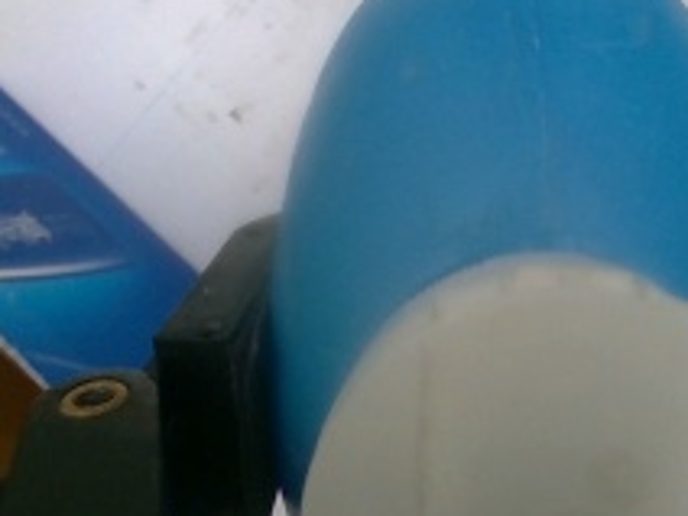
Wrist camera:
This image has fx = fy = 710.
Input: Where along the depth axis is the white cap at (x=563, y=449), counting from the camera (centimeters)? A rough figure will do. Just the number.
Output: 5
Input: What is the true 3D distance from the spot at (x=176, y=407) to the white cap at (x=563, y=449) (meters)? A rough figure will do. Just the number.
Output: 0.04
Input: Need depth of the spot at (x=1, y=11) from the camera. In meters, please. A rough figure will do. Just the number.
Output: 0.42
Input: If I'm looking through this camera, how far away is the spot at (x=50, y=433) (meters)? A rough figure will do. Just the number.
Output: 0.07
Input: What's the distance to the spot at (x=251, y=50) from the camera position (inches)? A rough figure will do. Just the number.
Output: 15
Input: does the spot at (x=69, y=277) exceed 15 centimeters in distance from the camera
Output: Yes
